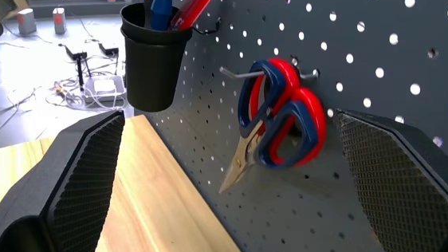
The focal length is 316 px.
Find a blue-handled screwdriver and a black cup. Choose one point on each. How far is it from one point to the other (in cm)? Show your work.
Blue-handled screwdriver: at (160, 4), depth: about 33.4 cm
Black cup: at (150, 63), depth: about 34.7 cm
Offset in the image plane: about 6.3 cm
Depth offset = 34.7 - 33.4 = 1.3 cm
Distance = sqrt(offset in the image plane^2 + depth offset^2) = sqrt(6.3^2 + 1.3^2) = 6.4 cm
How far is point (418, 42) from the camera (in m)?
0.176
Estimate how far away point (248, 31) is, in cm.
31.0
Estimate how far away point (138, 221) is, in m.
0.442
